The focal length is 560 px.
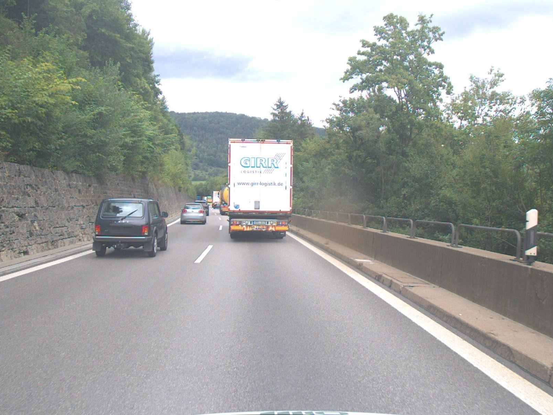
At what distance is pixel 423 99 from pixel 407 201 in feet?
17.1

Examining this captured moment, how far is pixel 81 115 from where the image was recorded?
72.6 feet

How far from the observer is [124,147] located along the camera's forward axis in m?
29.7

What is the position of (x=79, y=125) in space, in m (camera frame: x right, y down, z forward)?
(-7.40, -2.94, 20.94)

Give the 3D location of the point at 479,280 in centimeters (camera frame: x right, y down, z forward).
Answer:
(305, 105, 839)

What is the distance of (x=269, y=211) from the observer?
2145 centimetres

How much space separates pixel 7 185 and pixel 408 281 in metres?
10.5

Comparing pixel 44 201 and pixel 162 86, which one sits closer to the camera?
pixel 44 201

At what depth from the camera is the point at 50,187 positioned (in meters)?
17.9

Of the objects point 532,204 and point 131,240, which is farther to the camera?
point 532,204

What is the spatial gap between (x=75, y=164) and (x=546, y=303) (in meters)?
17.8

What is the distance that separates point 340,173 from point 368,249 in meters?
32.6

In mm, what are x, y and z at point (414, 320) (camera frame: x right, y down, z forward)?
(1875, 1467, 7598)

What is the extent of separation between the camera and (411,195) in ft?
94.2

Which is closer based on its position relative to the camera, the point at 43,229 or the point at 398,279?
the point at 398,279

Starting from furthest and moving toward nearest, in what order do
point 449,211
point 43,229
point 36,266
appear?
point 449,211 > point 43,229 > point 36,266

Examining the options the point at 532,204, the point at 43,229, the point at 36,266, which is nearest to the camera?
the point at 36,266

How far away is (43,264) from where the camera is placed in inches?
543

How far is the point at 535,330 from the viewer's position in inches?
258

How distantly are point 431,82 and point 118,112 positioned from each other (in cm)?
1529

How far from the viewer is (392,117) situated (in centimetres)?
3084

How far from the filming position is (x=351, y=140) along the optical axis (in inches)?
1597

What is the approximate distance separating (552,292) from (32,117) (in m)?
14.8
